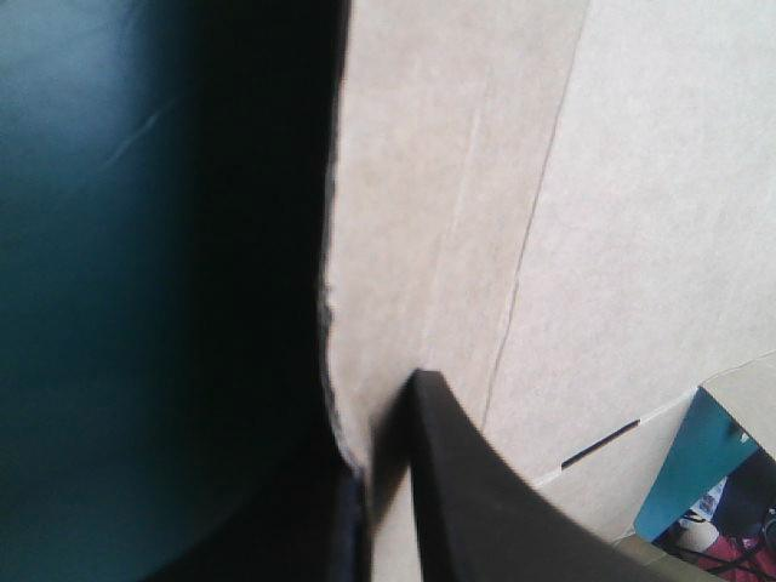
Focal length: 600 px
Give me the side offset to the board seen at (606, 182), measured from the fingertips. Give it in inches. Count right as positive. +2.3
